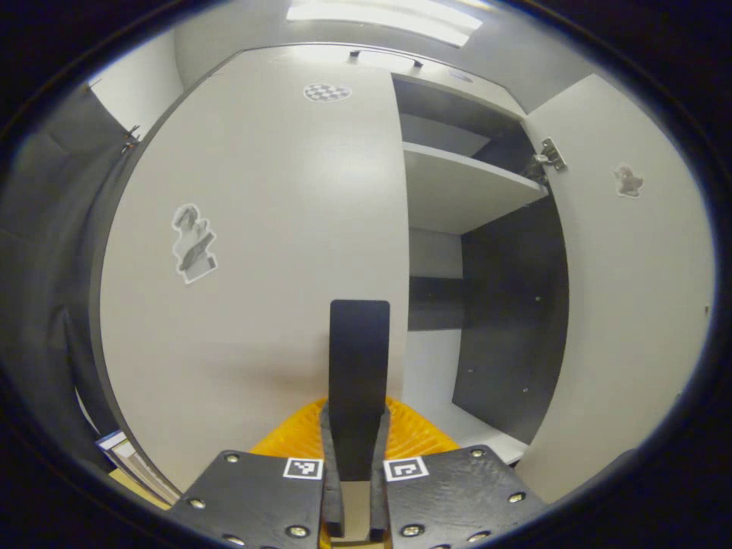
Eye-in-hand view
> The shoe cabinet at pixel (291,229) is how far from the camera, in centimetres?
It's 16.6 centimetres away.
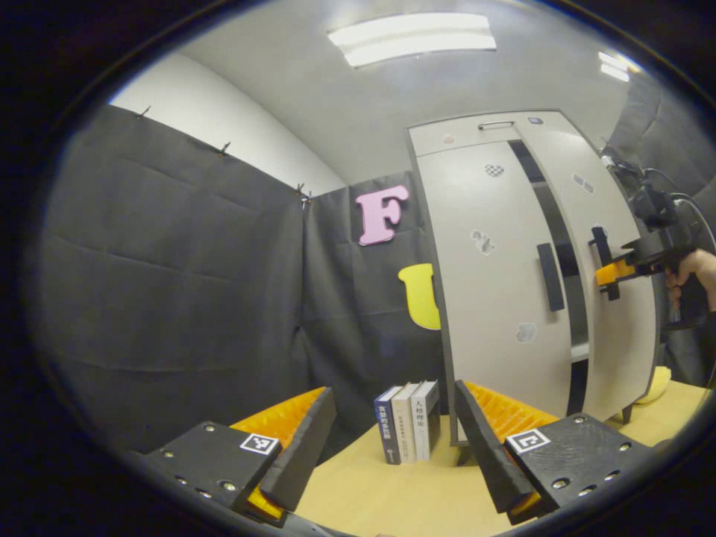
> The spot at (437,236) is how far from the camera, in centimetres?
It's 51.1 centimetres away.
